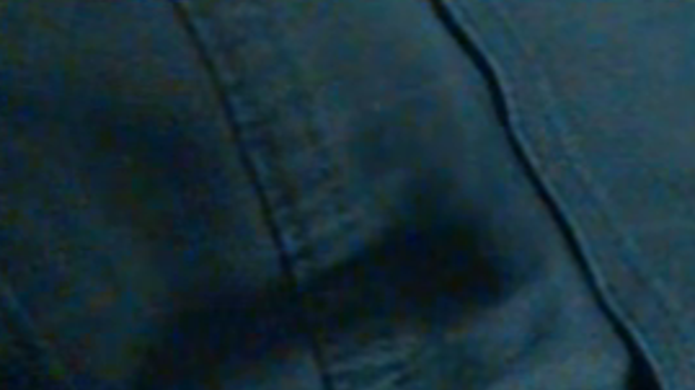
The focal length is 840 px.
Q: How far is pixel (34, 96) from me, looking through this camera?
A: 0.142 meters
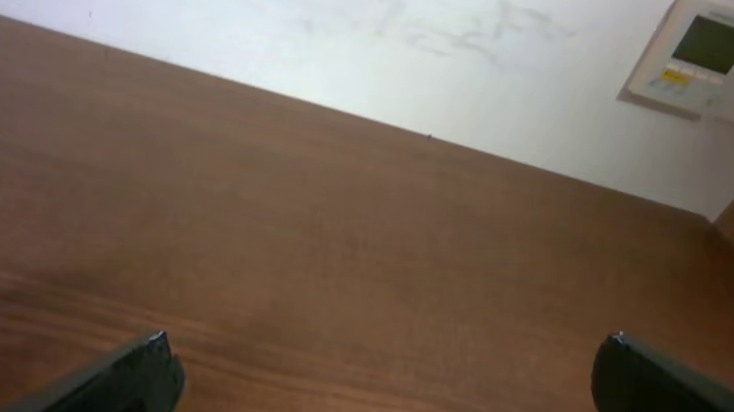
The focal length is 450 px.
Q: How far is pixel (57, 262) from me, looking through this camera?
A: 0.302 meters
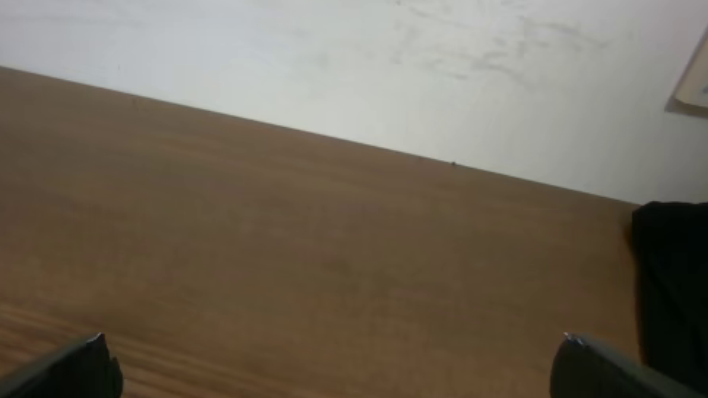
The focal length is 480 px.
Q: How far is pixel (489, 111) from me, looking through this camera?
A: 0.595 meters
